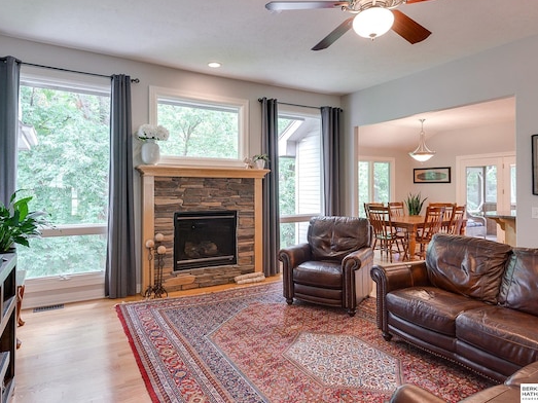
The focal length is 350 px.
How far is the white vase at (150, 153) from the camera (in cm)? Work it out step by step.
Opposite edges: (150, 139), (150, 165)
True size ≈ 30.4 cm
Size in pixels = 165 - 139 = 26 px
Depth = focal length × true size / size in pixels = 350 × 30.4 / 26 = 409.2 cm
